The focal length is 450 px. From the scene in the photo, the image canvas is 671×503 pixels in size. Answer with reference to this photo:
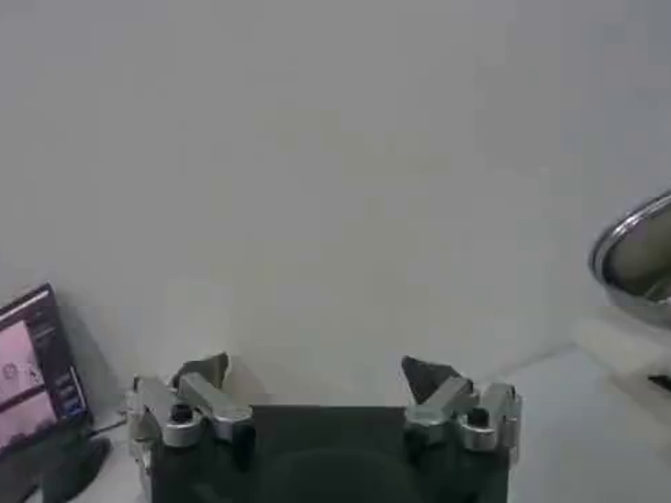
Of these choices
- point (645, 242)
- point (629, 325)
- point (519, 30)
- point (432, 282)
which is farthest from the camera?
point (432, 282)

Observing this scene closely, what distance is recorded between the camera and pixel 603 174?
625 millimetres

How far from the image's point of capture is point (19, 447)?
2.498ft

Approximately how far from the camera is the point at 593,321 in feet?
1.180

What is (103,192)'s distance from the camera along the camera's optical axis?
2.357 feet

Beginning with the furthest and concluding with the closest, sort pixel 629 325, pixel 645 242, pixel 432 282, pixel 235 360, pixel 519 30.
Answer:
pixel 235 360, pixel 432 282, pixel 519 30, pixel 645 242, pixel 629 325

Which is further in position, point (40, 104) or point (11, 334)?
point (11, 334)

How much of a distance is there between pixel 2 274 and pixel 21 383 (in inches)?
8.01

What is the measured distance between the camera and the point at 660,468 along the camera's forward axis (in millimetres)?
453

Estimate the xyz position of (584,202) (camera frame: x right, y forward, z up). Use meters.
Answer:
(0.333, 0.637, 0.065)

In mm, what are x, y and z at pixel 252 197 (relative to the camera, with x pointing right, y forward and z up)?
(-130, 689, 83)

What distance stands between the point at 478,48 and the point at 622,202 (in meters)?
0.280

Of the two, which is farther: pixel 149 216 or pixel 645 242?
pixel 149 216

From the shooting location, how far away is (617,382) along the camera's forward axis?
38.3 centimetres

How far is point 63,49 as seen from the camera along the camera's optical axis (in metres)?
0.675

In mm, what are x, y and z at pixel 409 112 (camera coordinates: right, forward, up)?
(100, 635, 192)

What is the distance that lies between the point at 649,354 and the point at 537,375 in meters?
0.380

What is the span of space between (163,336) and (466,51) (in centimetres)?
64.2

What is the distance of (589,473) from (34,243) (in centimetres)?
87.2

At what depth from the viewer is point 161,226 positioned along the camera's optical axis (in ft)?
2.356

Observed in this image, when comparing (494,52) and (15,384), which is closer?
(494,52)

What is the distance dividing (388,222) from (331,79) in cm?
21.8

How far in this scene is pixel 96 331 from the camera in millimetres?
770
